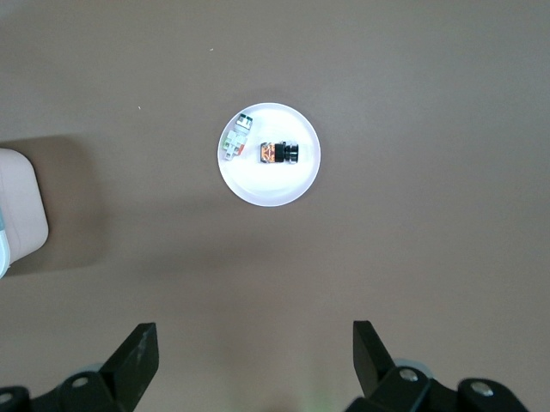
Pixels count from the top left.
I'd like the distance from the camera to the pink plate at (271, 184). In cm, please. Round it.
62
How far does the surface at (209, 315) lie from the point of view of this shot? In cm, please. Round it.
67
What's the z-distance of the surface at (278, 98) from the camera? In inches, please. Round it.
23
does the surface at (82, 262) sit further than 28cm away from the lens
yep
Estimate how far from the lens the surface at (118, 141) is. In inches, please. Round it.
24
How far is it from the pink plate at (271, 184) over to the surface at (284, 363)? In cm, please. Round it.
37
